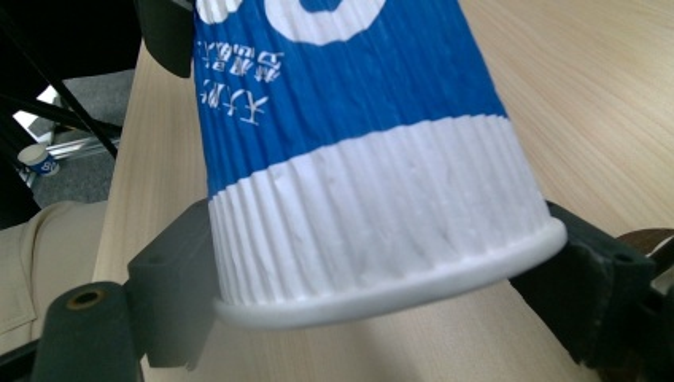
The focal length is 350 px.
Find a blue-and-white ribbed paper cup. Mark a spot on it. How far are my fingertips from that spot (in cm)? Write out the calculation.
Where the fingertips would meet: at (363, 210), depth ≈ 11.2 cm
Blue-and-white ribbed paper cup: at (377, 207), depth ≈ 5.4 cm
Forward = object depth - fingertip depth = 5.4 - 11.2 = -5.8 cm
Right of the fingertips ≈ -0.2 cm
Down from the fingertips ≈ -0.4 cm
Distance = √(forward² + right² + down²) = √((-5.8)² + (-0.2)² + (-0.4)²) = 5.8 cm
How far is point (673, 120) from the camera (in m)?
0.238
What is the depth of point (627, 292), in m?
0.065
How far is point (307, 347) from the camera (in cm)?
15.7
